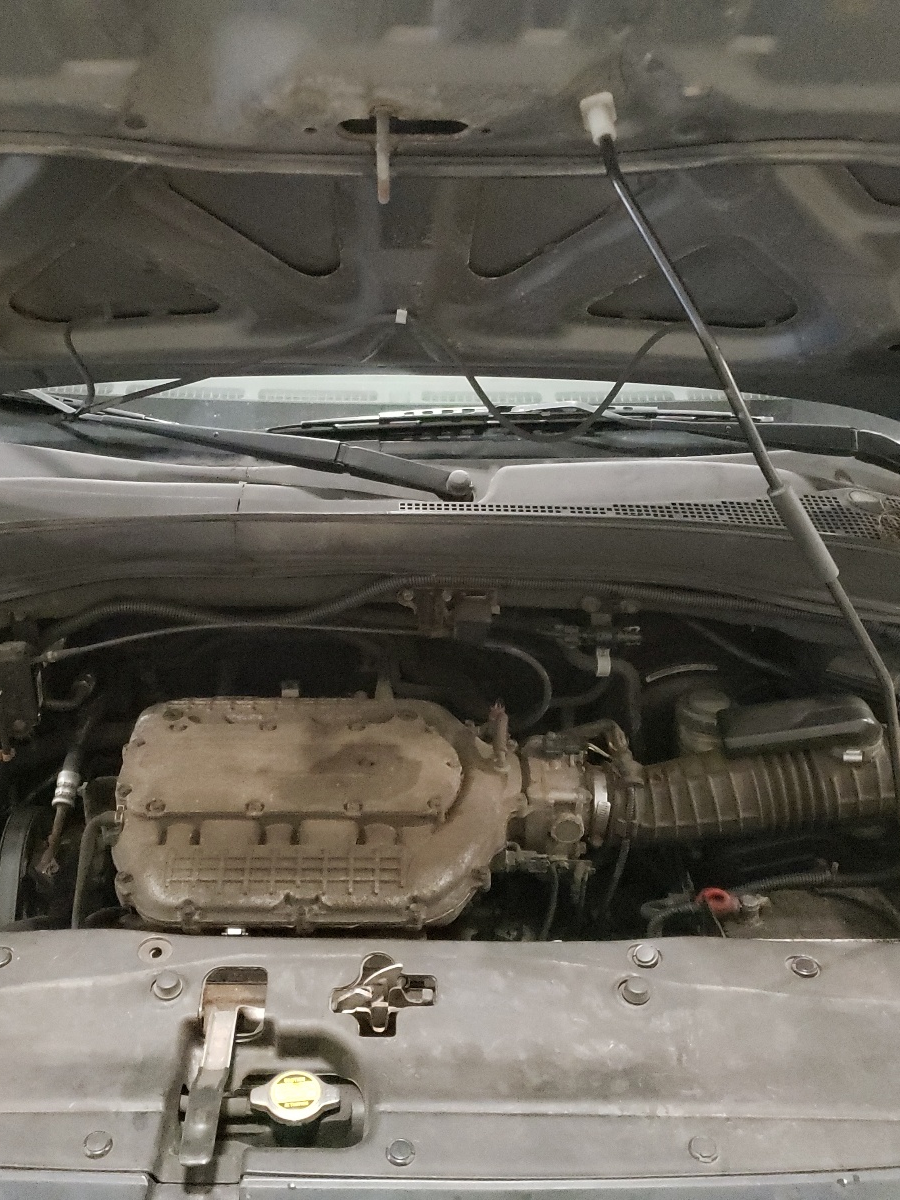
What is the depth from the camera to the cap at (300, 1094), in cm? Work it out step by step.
Edges: (249, 1097), (340, 1097)
True size parallel to the image plane ≈ 6.3 cm
Size in the image = 340 - 249 = 91 px
Focal length ≈ 1200 px
Distance from the camera = focal length × true size / size in the image = 1200 × 6.3 / 91 = 83.1 cm
